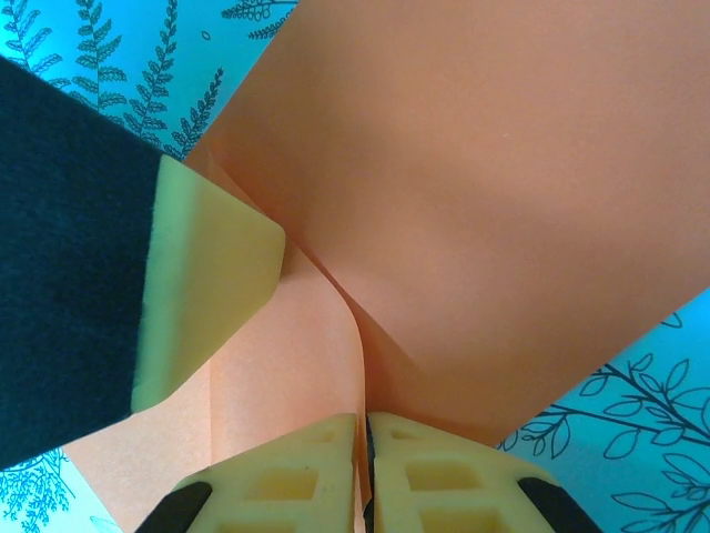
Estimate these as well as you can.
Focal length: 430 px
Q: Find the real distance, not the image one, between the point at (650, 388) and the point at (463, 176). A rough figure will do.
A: Estimated: 2 inches.
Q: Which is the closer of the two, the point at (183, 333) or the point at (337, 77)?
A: That's the point at (183, 333).
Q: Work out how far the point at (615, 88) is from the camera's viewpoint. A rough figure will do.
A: Depth: 3 inches.
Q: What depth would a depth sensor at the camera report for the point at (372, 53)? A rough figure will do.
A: It's 4 inches away.
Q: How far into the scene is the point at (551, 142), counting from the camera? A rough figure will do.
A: Looks like 3 inches.
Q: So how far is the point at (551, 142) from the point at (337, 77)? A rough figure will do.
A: That's roughly 2 inches.
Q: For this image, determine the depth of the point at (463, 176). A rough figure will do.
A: Roughly 3 inches.
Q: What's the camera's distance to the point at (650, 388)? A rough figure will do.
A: About 3 inches from the camera.
